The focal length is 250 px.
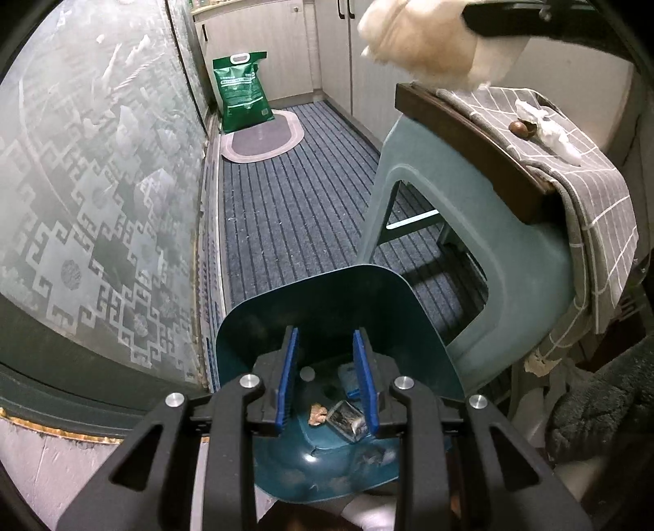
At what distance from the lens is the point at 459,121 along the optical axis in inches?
5.50

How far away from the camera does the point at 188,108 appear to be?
0.601 metres

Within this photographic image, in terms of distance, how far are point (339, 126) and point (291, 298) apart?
3.364ft

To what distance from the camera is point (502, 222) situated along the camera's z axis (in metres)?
0.142

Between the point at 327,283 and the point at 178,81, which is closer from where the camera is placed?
the point at 327,283

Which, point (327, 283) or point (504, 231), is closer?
point (504, 231)

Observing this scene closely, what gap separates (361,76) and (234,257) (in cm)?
77.6

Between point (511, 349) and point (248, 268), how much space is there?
0.598 meters

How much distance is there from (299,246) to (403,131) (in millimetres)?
475

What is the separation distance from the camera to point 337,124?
103.7 centimetres

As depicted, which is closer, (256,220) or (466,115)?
(466,115)

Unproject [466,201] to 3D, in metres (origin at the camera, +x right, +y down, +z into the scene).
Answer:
(0.114, -0.055, 0.172)

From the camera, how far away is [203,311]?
1.457 feet

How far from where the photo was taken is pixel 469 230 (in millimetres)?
178

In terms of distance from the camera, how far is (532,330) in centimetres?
13.8

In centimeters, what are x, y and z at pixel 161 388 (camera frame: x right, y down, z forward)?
(-19.6, 14.1, 23.0)

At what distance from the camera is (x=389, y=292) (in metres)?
0.297

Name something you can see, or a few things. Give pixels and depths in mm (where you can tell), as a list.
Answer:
- oval mat (261, 141): 990 mm
- grey checked cloth (592, 172)
- frosted glass door (82, 172)
- teal plastic stool (510, 261): 144 mm
- green bag (243, 92): 950 mm
- teal trash bin (327, 310): 335 mm
